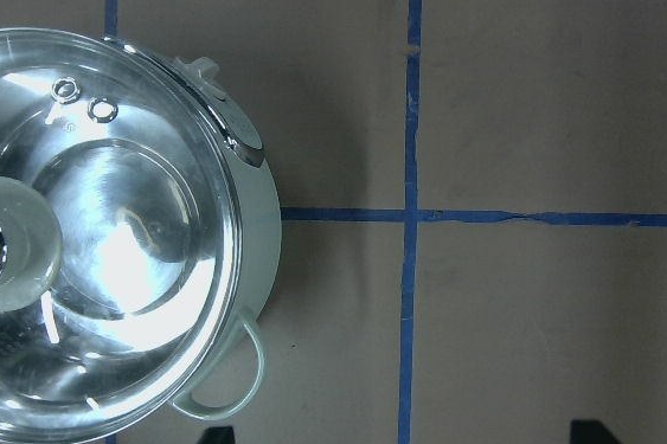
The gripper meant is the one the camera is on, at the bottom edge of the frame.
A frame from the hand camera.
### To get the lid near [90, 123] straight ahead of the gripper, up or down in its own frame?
up

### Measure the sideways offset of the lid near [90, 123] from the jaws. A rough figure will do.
left 18 cm

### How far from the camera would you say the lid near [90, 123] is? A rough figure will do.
35 cm

